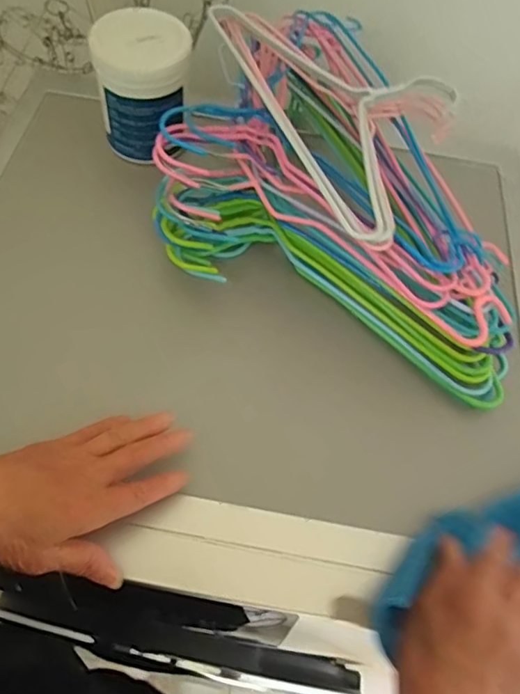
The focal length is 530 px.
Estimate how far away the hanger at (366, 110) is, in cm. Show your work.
Edges: (209, 15), (456, 104)
True size ≈ 22.2 cm
Size in the image = √((456 - 209)² + (104 - 15)²) = 263 px
Depth = focal length × true size / size in the image = 530 × 22.2 / 263 = 44.7 cm
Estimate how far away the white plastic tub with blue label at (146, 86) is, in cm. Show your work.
Edges: (139, 8), (139, 163)
True size ≈ 15.7 cm
Size in the image = 163 - 8 = 155 px
Depth = focal length × true size / size in the image = 530 × 15.7 / 155 = 53.7 cm
